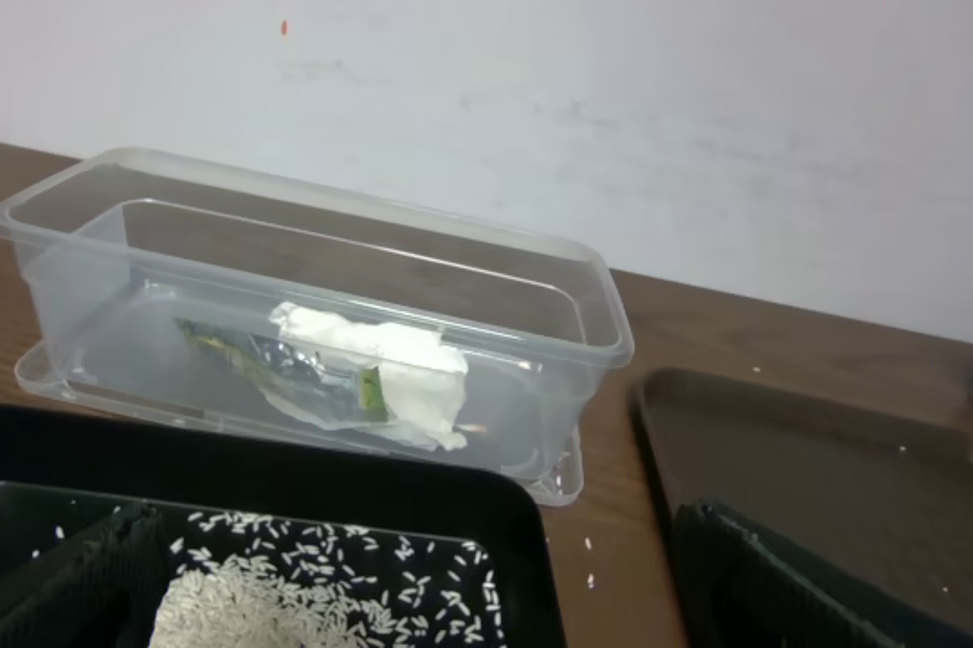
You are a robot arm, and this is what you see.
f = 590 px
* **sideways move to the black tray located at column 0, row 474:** left by 19.3 centimetres
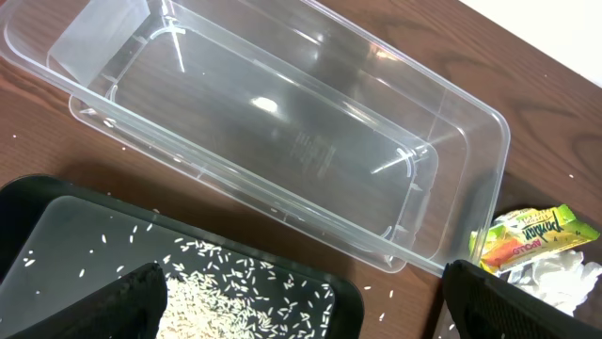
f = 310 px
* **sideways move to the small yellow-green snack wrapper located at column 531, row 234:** right by 24.3 centimetres
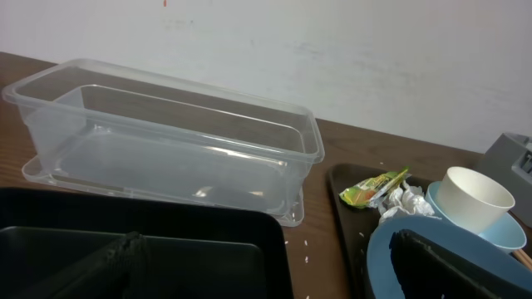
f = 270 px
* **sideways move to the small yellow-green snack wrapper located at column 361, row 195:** right by 13.2 centimetres
